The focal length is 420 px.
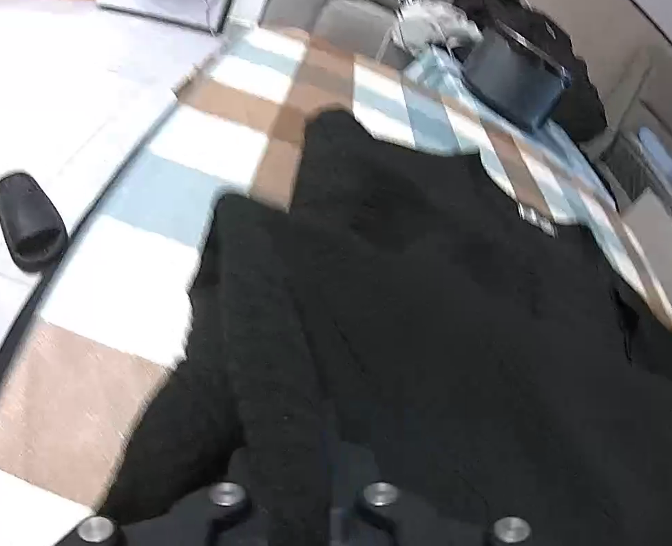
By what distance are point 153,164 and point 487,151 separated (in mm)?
403

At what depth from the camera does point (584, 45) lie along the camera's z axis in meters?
2.286

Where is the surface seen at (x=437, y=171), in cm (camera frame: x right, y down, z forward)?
(8.5, -8.5, 34.2)

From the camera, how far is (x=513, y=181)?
0.466 m

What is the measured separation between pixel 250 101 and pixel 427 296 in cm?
21.1

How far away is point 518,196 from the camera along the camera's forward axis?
0.441 meters

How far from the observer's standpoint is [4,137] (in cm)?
85.5

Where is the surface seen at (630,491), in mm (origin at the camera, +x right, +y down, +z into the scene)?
(189, 130, 193)

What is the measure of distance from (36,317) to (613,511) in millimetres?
311

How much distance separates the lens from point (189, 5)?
159.7 cm

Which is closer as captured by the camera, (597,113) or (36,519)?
(36,519)

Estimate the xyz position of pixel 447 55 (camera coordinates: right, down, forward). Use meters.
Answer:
(0.421, -0.801, 1.387)

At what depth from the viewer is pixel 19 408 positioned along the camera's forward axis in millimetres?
115

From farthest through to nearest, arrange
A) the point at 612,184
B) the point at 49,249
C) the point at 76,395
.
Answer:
the point at 612,184, the point at 49,249, the point at 76,395

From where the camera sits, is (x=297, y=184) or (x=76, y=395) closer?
(x=76, y=395)

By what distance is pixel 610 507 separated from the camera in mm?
180

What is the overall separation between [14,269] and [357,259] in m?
0.766

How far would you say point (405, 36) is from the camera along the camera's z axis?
1425mm

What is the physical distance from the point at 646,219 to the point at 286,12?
142.6cm

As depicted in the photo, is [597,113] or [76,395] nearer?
[76,395]

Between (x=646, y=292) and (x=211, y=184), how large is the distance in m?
0.581

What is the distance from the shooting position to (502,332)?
0.794ft

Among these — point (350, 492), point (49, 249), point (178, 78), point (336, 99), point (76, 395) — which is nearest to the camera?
point (350, 492)
